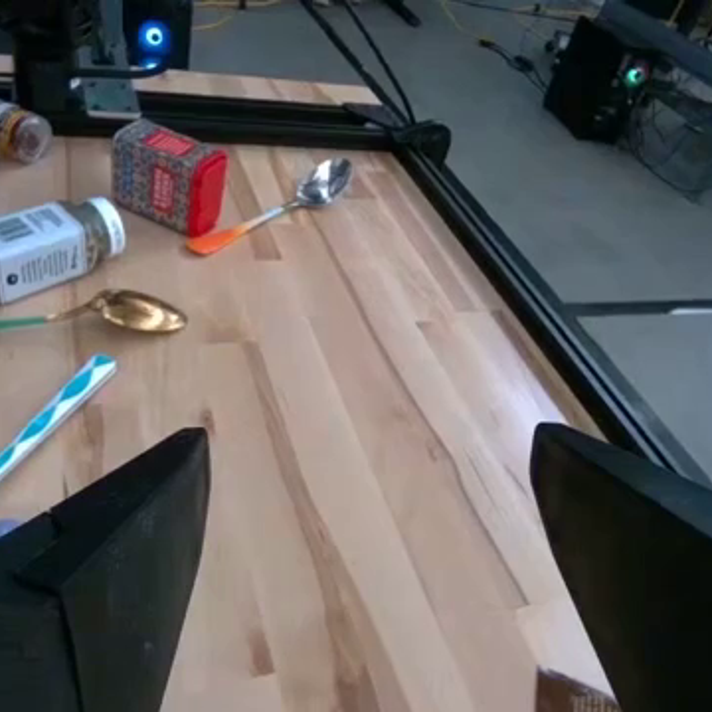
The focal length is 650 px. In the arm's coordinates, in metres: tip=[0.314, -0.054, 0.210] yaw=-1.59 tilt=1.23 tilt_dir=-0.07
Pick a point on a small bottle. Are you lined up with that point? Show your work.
Small bottle: pixel (26, 250)
Where the gripper would land, going straight down: below the image
Offset right in the image ~ -0.185 m
Offset up in the image ~ 0.291 m
Image right, in the arm's axes = (cos(yaw), sin(yaw)) = (cos(-1.59), sin(-1.59)) = (-0.019, -1.000)
Image up, in the arm's axes = (-sin(yaw), cos(yaw)) = (1.000, -0.019)
Move = offset right * image right + offset up * image up = -0.185 * (-0.019, -1.000) + 0.291 * (1.000, -0.019) = (0.295, 0.179) m
Goal = tip + move = (0.314, -0.054) + (0.295, 0.179) = (0.609, 0.125) m
Distance to move = sqrt(0.295**2 + 0.179**2) = 0.345 m
Lined up (within 0.02 m)? 0.345 >= 0.02, so no
